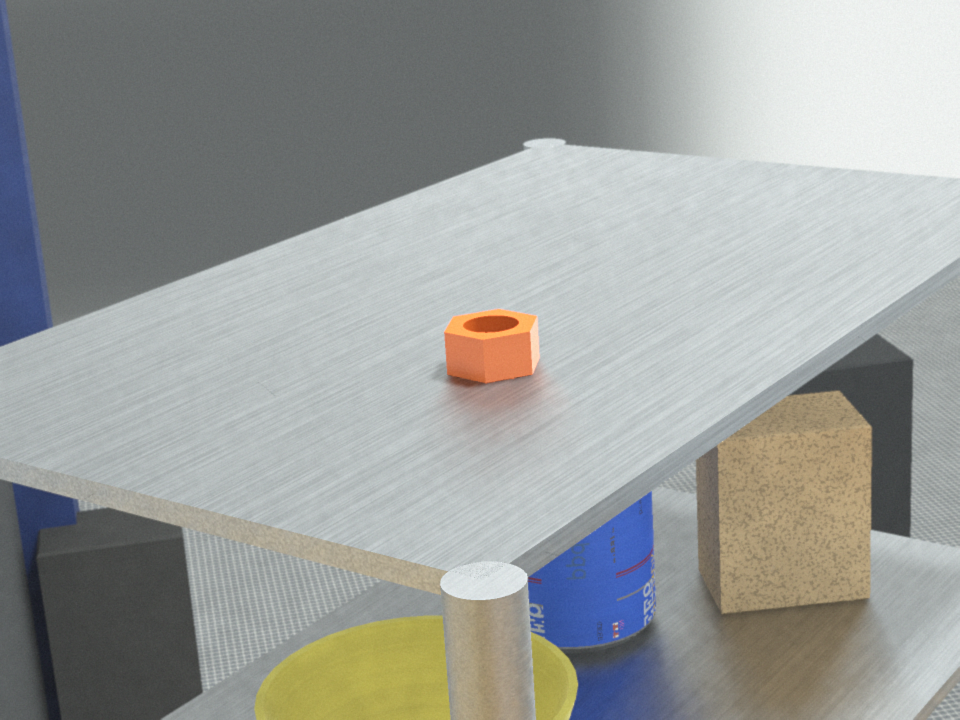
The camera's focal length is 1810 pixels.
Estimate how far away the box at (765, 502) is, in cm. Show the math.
True span ~ 7.1 cm
Opposite edges: (697, 504), (870, 500)
Span in the image = sqrt((870 - 697)**2 + (504 - 500)**2) = 173 px
Depth = focal length * true span / span in the image = 1810 * 7.1 / 173 = 74.3 cm
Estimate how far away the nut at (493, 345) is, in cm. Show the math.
True span ~ 2.7 cm
Opposite edges: (445, 349), (538, 342)
Span in the image = sqrt((538 - 445)**2 + (349 - 342)**2) = 93 px
Depth = focal length * true span / span in the image = 1810 * 2.7 / 93 = 52.5 cm
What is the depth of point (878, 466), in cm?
328.9
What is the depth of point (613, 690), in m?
0.678
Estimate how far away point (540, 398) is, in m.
0.513
